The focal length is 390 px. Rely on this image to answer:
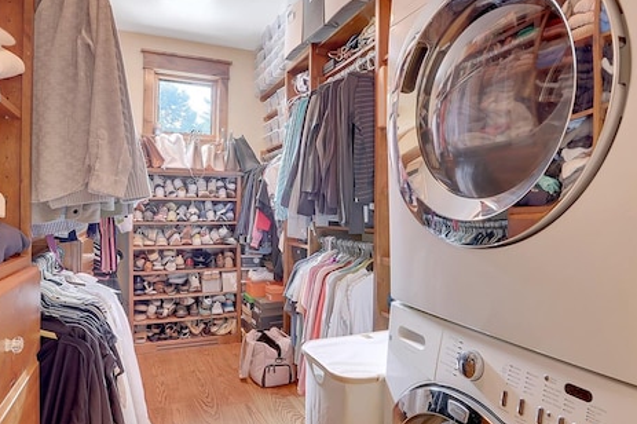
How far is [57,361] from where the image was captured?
3.67 ft

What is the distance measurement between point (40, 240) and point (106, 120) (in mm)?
998

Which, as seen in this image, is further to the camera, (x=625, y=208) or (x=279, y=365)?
(x=279, y=365)

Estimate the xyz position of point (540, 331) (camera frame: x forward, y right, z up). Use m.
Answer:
(0.59, 0.33, -0.18)

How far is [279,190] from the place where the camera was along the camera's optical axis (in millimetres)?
2324

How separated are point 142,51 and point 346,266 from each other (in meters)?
2.66

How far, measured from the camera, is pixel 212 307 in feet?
11.3

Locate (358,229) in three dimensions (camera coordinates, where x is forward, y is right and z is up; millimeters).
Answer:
(1953, 195, -87)

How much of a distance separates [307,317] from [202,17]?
2.41 meters

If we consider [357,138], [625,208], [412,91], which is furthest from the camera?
[357,138]

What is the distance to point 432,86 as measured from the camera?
2.84 feet

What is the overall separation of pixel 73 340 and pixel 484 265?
1.15 meters

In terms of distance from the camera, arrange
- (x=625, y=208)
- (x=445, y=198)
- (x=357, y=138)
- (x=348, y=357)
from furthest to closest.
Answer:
(x=357, y=138) > (x=348, y=357) > (x=445, y=198) > (x=625, y=208)

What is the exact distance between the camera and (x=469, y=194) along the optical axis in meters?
0.73

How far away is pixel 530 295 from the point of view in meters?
0.60

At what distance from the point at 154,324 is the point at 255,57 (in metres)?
2.62

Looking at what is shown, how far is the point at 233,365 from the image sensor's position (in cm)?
293

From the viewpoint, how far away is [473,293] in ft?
2.29

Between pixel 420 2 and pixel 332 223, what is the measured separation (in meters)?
1.61

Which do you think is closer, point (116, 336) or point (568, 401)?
point (568, 401)

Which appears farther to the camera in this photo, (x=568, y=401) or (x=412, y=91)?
(x=412, y=91)

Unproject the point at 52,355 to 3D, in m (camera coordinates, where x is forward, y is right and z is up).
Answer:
(1.13, -0.78, -0.42)

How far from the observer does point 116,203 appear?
1.35 metres
